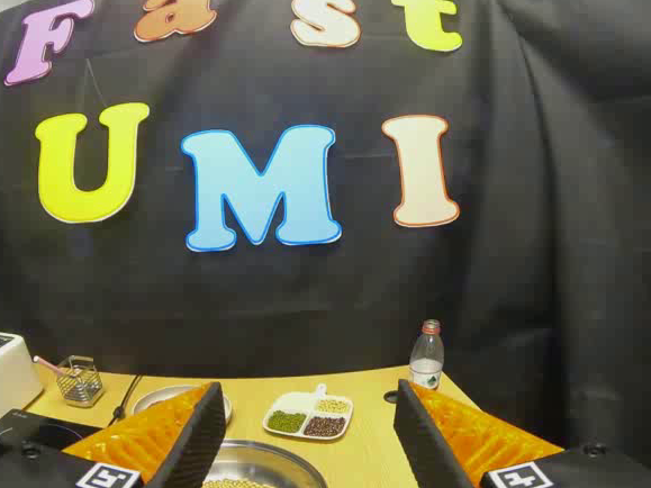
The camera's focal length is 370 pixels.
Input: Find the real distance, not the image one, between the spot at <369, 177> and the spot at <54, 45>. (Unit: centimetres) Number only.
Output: 96.9
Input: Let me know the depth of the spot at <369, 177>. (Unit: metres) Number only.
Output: 0.822
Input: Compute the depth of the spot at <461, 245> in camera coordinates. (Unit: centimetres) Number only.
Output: 87.3
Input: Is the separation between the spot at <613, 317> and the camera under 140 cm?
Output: Yes.
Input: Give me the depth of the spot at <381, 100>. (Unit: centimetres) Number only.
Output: 80.8
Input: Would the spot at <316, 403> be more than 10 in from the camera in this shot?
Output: Yes.
